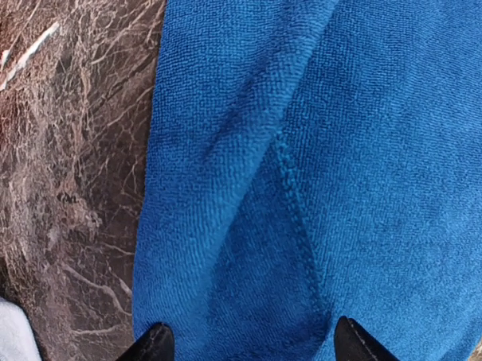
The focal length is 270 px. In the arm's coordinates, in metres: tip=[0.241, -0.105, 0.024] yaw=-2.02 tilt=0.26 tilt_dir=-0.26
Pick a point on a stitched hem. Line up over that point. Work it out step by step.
Stitched hem: at (295, 207)
Where the gripper would land: (255, 323)
Offset right in the picture ≈ 0.015 m
Offset up in the picture ≈ 0.048 m
Picture right, in the arm's axes = (cos(yaw), sin(yaw)) = (cos(-2.02), sin(-2.02)) = (-0.434, -0.901)
Picture up, in the arm's axes = (-sin(yaw), cos(yaw)) = (0.901, -0.434)
Move = offset right × picture right + offset up × picture up = 0.015 × (-0.434, -0.901) + 0.048 × (0.901, -0.434) = (0.037, -0.034) m
Goal = tip + move = (0.241, -0.105) + (0.037, -0.034) = (0.278, -0.139) m
Length of the move = √(0.037² + (-0.034)²) = 0.050 m
Lined up before moving (within 0.02 m)? 0.050 ≥ 0.02, so no
